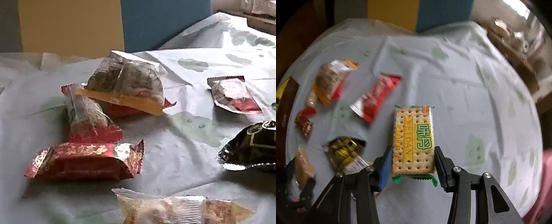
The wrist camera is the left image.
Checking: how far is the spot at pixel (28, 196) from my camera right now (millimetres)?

around 156 millimetres

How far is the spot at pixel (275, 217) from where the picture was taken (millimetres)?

around 125 millimetres

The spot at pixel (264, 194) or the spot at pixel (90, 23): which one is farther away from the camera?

the spot at pixel (90, 23)

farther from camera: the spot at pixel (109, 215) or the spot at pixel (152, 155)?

the spot at pixel (152, 155)

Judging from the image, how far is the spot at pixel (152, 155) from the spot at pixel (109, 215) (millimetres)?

around 64 millimetres

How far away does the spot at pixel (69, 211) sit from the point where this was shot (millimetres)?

around 141 millimetres

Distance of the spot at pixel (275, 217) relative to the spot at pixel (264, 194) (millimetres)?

around 20 millimetres

